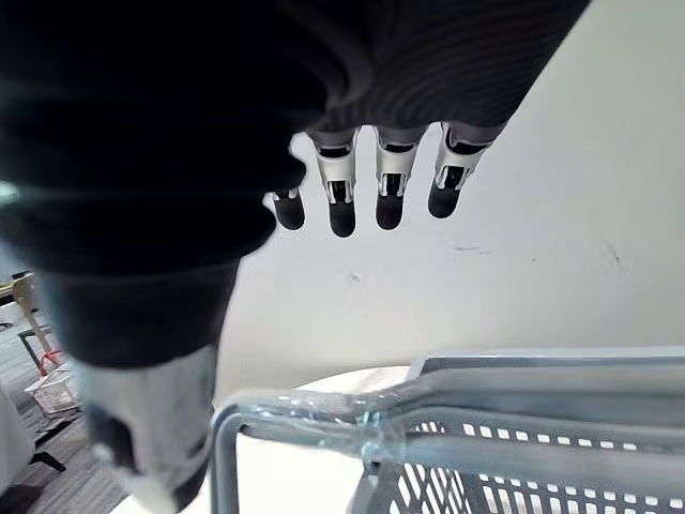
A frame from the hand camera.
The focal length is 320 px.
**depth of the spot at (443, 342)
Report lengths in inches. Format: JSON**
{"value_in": 21.4}

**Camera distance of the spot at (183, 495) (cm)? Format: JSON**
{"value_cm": 8.2}

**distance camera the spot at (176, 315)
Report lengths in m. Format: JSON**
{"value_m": 0.059}

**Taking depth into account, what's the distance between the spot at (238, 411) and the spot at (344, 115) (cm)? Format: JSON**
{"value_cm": 14.4}

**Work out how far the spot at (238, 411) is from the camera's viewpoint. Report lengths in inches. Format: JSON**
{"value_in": 6.3}

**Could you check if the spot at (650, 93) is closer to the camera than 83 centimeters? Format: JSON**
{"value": true}

